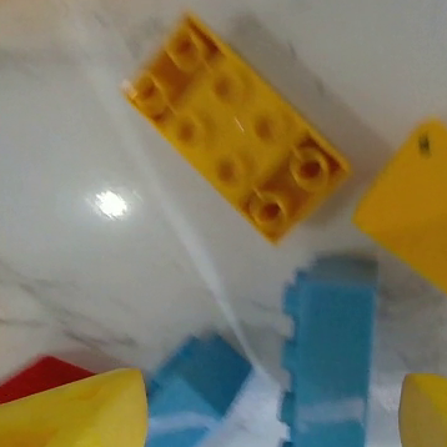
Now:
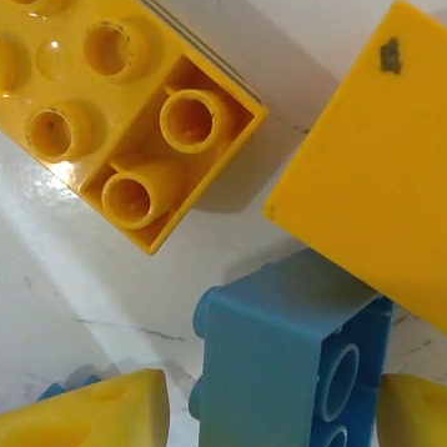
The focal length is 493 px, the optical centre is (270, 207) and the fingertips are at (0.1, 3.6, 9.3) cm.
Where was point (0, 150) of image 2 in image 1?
[178, 184]
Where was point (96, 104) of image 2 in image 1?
[253, 155]
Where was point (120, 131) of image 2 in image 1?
[264, 171]
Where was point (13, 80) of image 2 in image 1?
[207, 140]
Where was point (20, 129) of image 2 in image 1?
[206, 166]
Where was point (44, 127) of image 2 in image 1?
[221, 166]
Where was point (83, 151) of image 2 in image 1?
[242, 181]
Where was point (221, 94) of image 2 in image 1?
[325, 155]
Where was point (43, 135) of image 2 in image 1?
[220, 170]
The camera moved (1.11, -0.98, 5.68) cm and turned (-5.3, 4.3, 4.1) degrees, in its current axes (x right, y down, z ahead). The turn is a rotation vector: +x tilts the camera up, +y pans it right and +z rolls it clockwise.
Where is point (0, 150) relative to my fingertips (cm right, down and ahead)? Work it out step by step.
Match in image 1: (178, 184)
Lens distortion: small
Without the rotation = (178, 184) rotated by (5.3, -4.3, -4.1) degrees = (135, 145)
Parallax in x = 135 − 0 = 135 px
Pixels from centre = 135 − 270 = -135 px
Depth = (focal length × move right − pixels from centre × move ahead) ÷ parallax = (493 × 1.11 − (-135) × 5.68) ÷ 135 = (547.23 − (-766.8)) ÷ 135 = 1314.03 ÷ 135 = 9.7 cm
Right of the camera = (x − centre x) × depth ÷ focal length = (0 − 270) × 9.7 ÷ 493 = -5.3 cm
Down from the camera = (y − centre y) × depth ÷ focal length = (150 − 207) × 9.7 ÷ 493 = -1.1 cm
From the fingertips = (right, down, depth) − fingertips = (-5.3, -1.1, 9.7) − (0.1, 3.6, 9.3) = (-5.4, -4.7, 0.4) cm
Between the fingers? no
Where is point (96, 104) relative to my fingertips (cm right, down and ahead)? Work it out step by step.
Match in image 1: (253, 155)
Lens distortion: small
Without the rotation = (253, 155) rotated by (5.3, -4.3, -4.1) degrees = (210, 111)
Parallax in x = 210 − 96 = 114 px
Pixels from centre = 210 − 270 = -60 px
Depth = (focal length × move right − pixels from centre × move ahead) ÷ parallax = (493 × 1.11 − (-60) × 5.68) ÷ 114 = (547.23 − (-340.8)) ÷ 114 = 888.03 ÷ 114 = 7.8 cm
Right of the camera = (x − centre x) × depth ÷ focal length = (96 − 270) × 7.8 ÷ 493 = -2.8 cm
Down from the camera = (y − centre y) × depth ÷ focal length = (104 − 207) × 7.8 ÷ 493 = -1.6 cm
From the fingertips = (right, down, depth) − fingertips = (-2.8, -1.6, 7.8) − (0.1, 3.6, 9.3) = (-2.9, -5.2, -1.5) cm
Between the fingers? no
